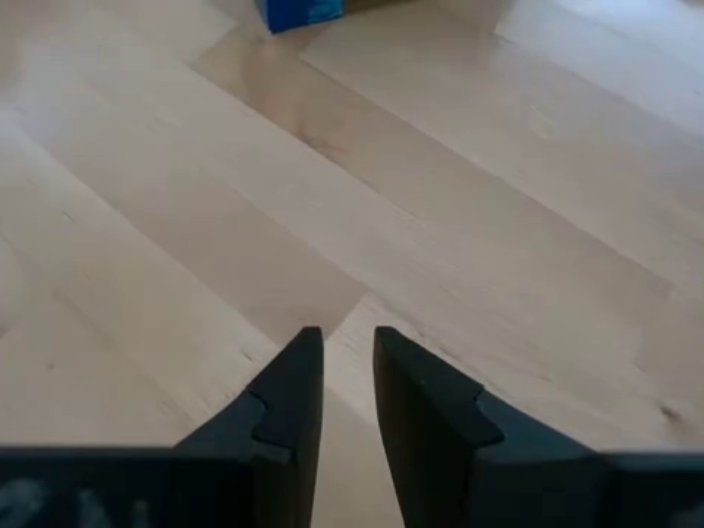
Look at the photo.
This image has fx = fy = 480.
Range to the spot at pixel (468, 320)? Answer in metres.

0.223 metres.

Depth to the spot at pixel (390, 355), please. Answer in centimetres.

8.8 centimetres.

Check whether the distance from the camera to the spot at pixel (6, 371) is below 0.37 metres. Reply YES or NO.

YES.

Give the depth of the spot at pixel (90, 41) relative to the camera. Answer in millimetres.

282 millimetres.

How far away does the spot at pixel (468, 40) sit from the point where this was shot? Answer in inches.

11.9 inches.

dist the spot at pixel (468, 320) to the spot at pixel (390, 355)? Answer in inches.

5.6 inches.

